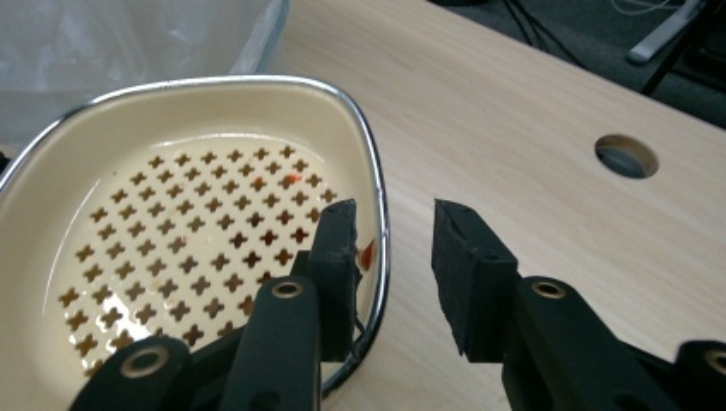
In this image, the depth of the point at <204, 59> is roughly 21.0 cm.
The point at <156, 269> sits 13.5 cm from the camera.
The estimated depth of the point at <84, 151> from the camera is 16.1 cm.
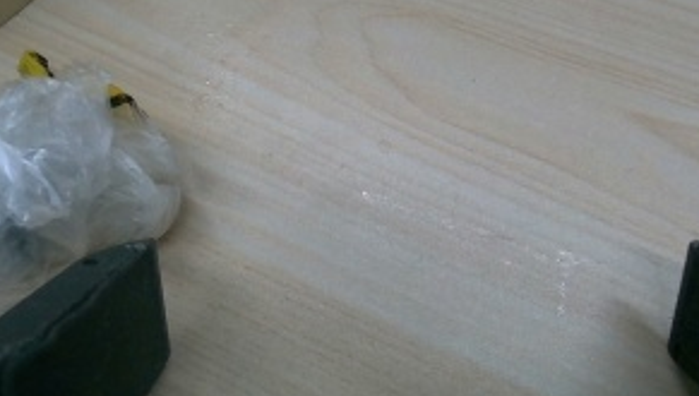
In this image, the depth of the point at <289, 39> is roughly 13.6 cm.
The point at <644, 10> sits 13.8 cm from the camera.
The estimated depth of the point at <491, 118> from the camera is 12.2 cm.
